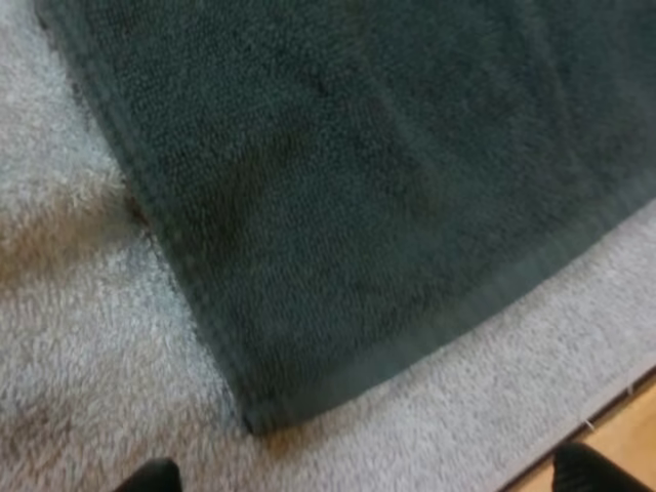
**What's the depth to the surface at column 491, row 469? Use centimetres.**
22.9 cm.

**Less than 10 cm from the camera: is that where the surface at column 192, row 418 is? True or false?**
False.

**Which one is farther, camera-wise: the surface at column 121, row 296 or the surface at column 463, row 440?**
The surface at column 463, row 440.

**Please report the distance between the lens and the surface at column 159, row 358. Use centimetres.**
19.1 cm.

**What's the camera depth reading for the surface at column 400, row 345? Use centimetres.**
21.7 cm.

